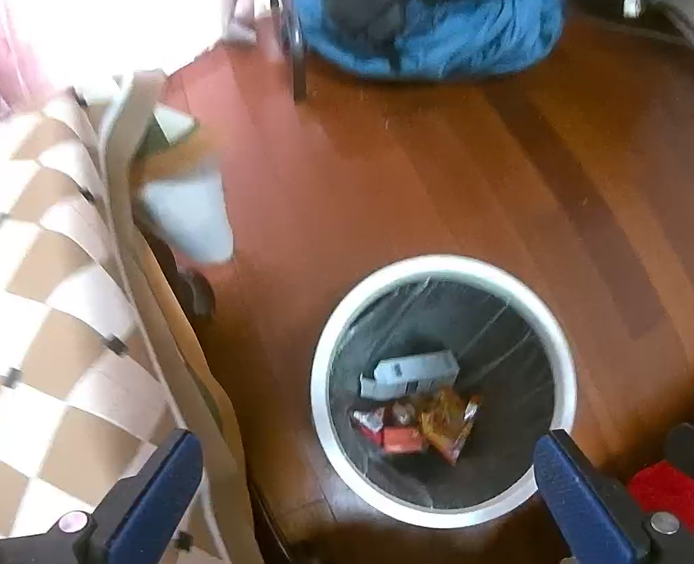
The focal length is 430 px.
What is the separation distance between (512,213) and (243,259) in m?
0.490

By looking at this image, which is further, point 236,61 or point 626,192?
point 236,61

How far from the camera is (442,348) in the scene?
0.566 metres

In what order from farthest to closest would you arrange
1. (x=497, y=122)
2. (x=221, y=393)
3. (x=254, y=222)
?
1. (x=497, y=122)
2. (x=254, y=222)
3. (x=221, y=393)

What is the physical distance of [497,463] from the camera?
40.8cm

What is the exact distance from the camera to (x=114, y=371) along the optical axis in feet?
0.689

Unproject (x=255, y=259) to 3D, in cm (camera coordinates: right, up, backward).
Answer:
(-15.2, 3.8, -69.9)

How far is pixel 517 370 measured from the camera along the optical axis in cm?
43.9

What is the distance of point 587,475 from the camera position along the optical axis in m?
0.079

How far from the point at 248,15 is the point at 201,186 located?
2.071ft

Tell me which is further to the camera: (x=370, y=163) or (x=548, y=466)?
(x=370, y=163)

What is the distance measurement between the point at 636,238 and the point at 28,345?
0.967 meters

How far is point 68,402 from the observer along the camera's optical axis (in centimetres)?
18.5

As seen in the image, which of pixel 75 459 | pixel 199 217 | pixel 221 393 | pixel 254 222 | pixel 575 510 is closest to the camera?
pixel 575 510

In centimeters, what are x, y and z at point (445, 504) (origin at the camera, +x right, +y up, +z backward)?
(8.8, -20.1, -34.1)

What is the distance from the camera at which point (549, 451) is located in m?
0.097

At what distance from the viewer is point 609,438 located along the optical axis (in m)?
0.594

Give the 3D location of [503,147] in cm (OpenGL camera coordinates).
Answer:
(31.6, 28.0, -80.1)

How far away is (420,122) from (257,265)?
43.6cm

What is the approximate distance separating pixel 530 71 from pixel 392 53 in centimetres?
42.0

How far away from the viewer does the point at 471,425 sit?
1.624ft

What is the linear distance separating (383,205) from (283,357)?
313mm

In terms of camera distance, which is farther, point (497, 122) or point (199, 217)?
point (497, 122)
